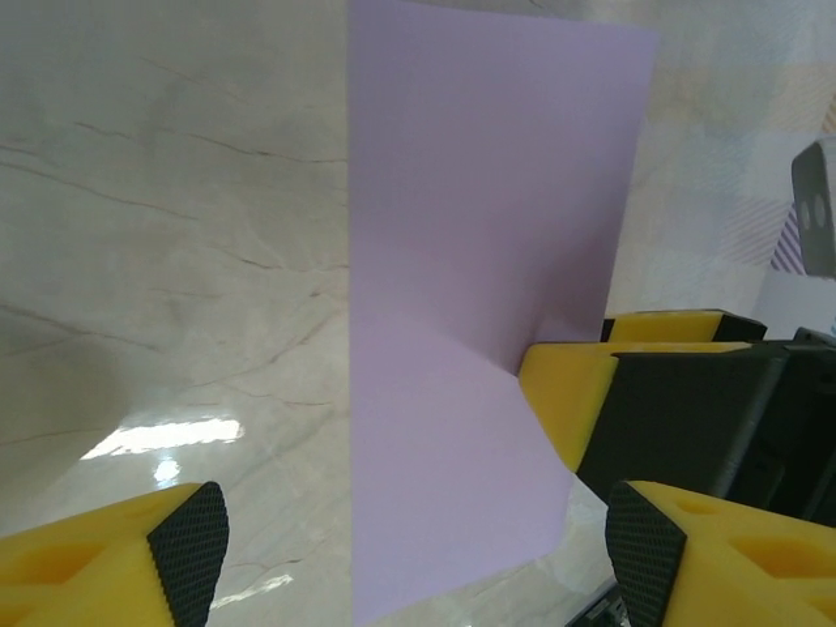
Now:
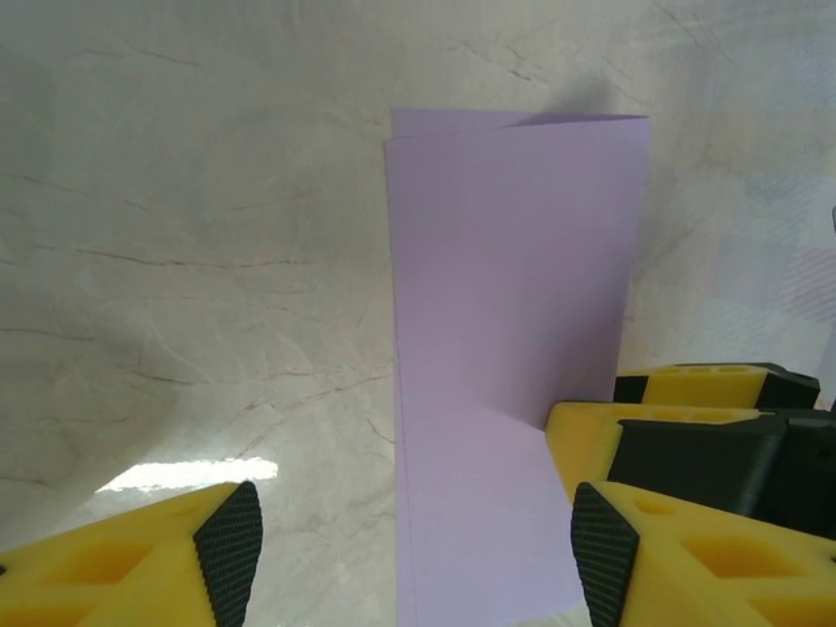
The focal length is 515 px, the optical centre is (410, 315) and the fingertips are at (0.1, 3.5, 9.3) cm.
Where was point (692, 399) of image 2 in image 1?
[663, 337]
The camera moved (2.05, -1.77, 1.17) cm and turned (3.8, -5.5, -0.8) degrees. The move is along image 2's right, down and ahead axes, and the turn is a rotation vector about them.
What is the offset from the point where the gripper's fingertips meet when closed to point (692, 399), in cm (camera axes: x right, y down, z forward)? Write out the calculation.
Match in image 1: (663, 337)
Lens distortion: small
Corrected for the turn = (663, 337) rotated by (-3.8, 5.5, 0.8) degrees = (729, 378)
Disparity in x = 729 - 692 = 37 px
Pixels from centre = 729 - 410 = 319 px
Depth = (focal length * move right - pixels from centre * move ahead) / disparity = (515 * 2.05 - 319 * 1.17) / 37 = (1055.75 - 373.23) / 37 = 682.52 / 37 = 18.4 cm
Right of the camera = (x - centre x) * depth / focal length = (692 - 410) * 18.4 / 515 = 10.1 cm
Down from the camera = (y - centre y) * depth / focal length = (399 - 315) * 18.4 / 515 = 3.0 cm
From the fingertips = (right, down, depth) - fingertips = (10.1, 3.0, 18.4) - (0.1, 3.5, 9.3) = (10.0, -0.5, 9.1) cm
Is that point where the fingertips would close? no
